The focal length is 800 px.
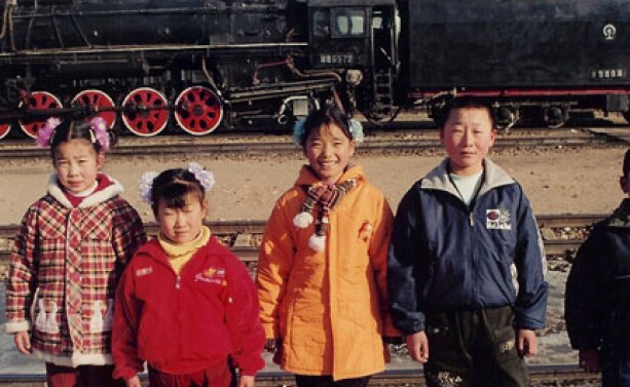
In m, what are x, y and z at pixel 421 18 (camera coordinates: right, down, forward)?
(2.10, -3.43, 15.83)

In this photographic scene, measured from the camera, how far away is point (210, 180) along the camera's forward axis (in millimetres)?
3010

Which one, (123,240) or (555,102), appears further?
(555,102)

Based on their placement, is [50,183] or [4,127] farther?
[4,127]

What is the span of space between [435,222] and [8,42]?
48.0 feet

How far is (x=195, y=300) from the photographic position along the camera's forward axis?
290cm

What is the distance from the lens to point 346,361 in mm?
3035

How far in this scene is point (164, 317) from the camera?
2886 millimetres

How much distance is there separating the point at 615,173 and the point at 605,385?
8.23 metres

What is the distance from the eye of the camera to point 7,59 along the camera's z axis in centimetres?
1556

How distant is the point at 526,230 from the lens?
9.94 ft

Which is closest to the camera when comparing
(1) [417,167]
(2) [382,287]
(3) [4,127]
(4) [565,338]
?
(2) [382,287]

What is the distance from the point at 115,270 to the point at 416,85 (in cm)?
1334

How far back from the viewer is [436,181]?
10.1ft

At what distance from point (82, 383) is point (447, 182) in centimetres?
166

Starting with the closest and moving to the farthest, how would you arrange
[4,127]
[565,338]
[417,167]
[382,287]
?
[382,287], [565,338], [417,167], [4,127]

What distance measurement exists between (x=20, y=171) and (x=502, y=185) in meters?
9.90

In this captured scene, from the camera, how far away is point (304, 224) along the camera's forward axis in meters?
3.04

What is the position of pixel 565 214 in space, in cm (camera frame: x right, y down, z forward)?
(264, 22, 845)

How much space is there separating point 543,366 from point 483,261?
206 centimetres

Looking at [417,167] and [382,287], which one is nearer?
[382,287]

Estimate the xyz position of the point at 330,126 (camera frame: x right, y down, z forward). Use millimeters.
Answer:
(60, -261, 3142)

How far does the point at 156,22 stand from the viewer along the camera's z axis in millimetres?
16044
